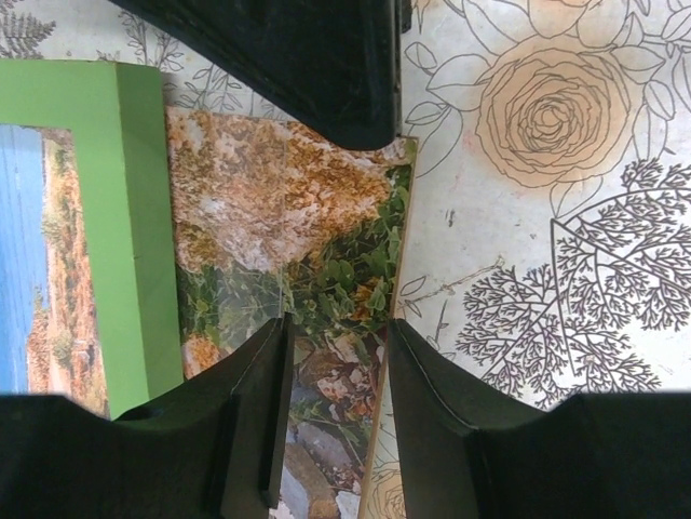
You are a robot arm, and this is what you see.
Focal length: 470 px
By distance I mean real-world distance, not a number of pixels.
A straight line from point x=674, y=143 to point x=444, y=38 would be 67 mm long.
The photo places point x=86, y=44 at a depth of 172 mm.
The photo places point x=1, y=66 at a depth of 148 mm.
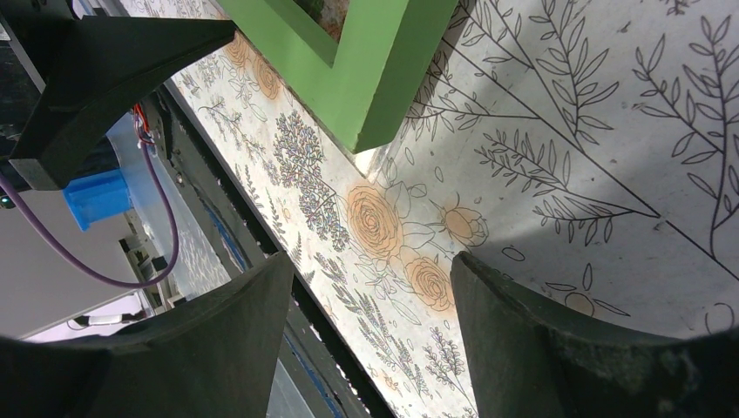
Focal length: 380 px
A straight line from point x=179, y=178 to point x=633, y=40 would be 438 mm long.
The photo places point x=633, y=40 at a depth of 86 mm.
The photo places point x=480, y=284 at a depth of 109 mm.
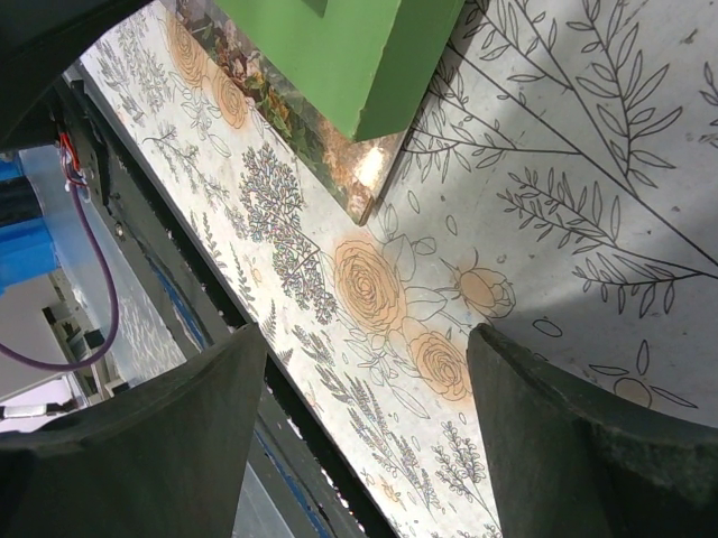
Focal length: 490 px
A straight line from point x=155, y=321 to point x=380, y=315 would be 341 mm long.
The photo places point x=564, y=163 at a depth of 111 mm.
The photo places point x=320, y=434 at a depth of 282 mm.
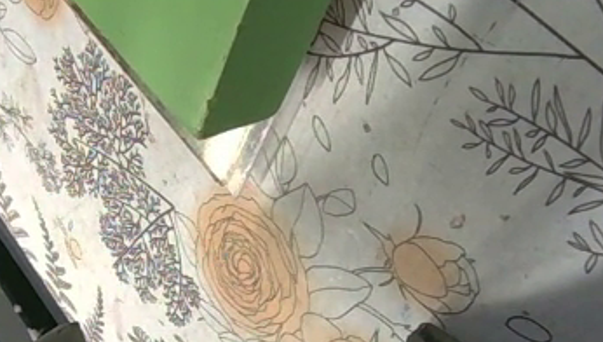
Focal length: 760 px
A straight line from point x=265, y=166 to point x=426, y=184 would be 43 mm long.
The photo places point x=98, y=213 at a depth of 232 mm.
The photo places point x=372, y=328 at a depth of 160 mm.
